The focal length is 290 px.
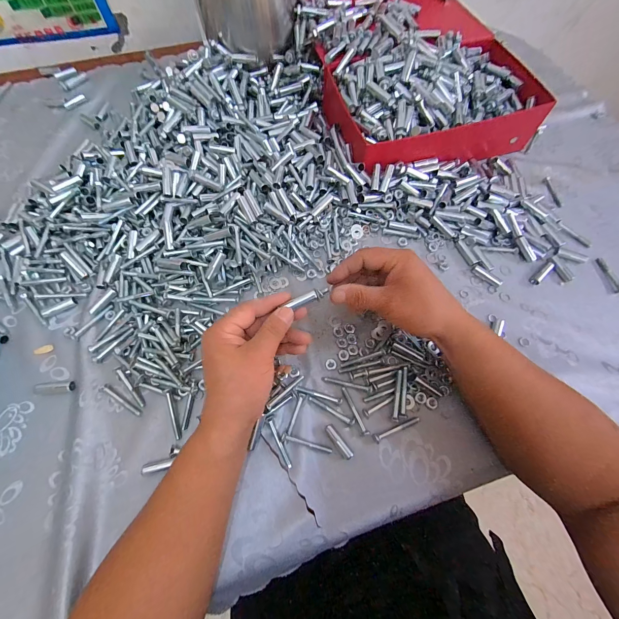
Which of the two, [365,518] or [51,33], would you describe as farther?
[51,33]

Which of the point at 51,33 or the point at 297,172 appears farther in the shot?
the point at 51,33

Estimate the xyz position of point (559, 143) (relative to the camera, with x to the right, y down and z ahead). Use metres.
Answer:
(0.434, -0.288, 0.502)

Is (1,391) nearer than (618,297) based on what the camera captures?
Yes

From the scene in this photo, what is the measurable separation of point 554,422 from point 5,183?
2.586 feet

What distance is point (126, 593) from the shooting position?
0.211m

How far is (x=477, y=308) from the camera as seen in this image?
1.242 ft

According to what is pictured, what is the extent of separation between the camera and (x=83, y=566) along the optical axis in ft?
0.879

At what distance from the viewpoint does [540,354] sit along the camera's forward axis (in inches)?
14.02

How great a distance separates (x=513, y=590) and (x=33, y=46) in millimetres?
1222

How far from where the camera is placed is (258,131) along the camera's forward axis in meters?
0.470

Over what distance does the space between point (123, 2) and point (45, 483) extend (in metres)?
0.786

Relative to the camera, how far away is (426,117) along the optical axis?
411 millimetres

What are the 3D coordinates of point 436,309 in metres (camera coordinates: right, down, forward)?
(0.121, 0.000, 0.276)

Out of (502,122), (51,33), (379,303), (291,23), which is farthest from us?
(51,33)

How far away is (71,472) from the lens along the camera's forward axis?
0.981 feet

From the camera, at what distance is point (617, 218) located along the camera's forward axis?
429mm

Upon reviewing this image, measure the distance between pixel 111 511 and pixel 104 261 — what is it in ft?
0.970

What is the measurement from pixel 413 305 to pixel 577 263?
312mm

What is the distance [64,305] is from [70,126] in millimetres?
345

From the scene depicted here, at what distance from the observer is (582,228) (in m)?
0.425

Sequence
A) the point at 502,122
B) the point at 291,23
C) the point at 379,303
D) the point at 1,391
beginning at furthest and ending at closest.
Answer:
the point at 291,23, the point at 502,122, the point at 1,391, the point at 379,303

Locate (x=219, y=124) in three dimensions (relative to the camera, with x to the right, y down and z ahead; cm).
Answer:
(-14.5, -29.9, 46.7)
